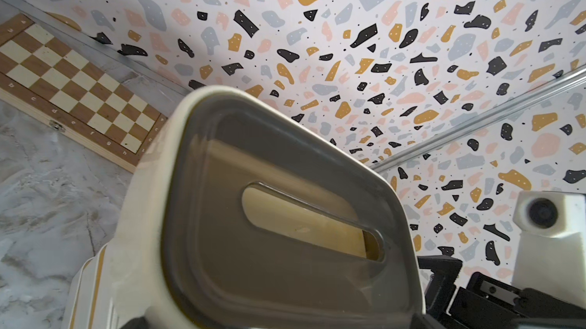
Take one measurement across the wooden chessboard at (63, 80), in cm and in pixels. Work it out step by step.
Actual size ≈ 12.4 cm
Opposite edges: (39, 120), (79, 54)
Size in the image = √((79 - 39)² + (120 - 54)²) = 77 px
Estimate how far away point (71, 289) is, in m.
0.33
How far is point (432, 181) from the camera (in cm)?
84.9
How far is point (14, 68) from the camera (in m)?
0.36
